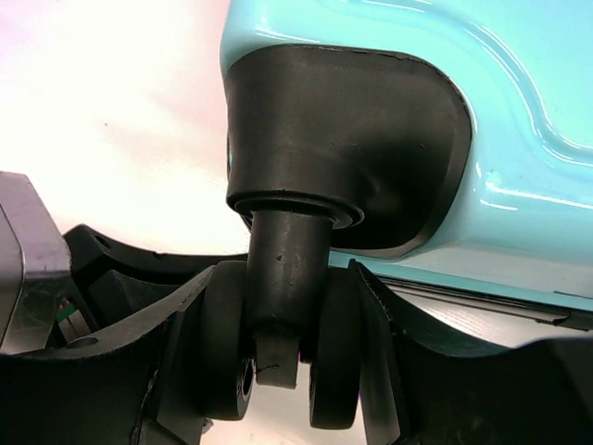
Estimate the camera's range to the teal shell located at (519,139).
10.5 centimeters

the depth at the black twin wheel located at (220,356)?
10.4 centimeters

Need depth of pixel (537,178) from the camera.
10.5 centimeters

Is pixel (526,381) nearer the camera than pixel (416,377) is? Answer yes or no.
Yes

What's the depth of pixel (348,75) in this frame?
10.5 centimeters

